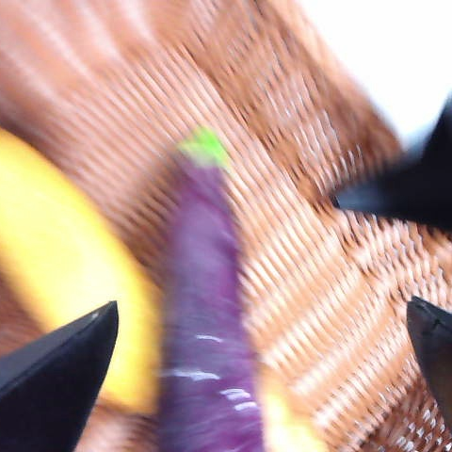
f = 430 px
Question: How far is the long dark purple eggplant from where the fingertips are?
Options: 6 cm | 4 cm
Answer: 6 cm

